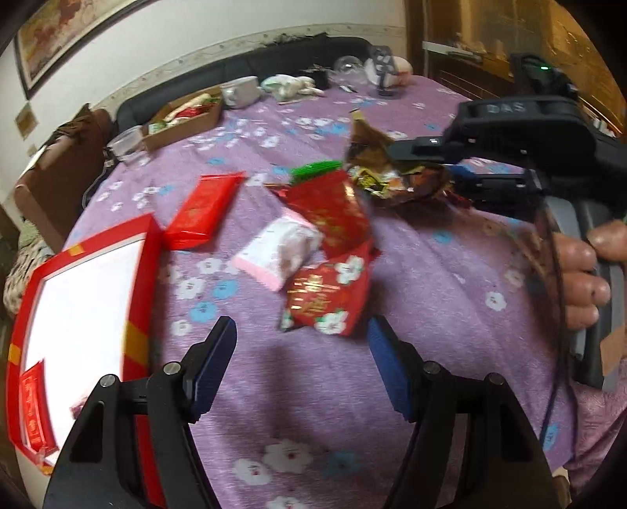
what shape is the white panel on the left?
Roughly rectangular.
distance from the spot at (x=241, y=92) to the flat red packet at (x=204, y=208)?
0.383 meters
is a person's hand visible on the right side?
Yes, gripping a handle.
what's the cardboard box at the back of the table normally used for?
It's normally used for holding or carrying things.
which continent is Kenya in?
Kenya is in Africa.
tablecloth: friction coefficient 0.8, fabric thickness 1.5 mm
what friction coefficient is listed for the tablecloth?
The tablecloth's listed friction coefficient is 0.8.
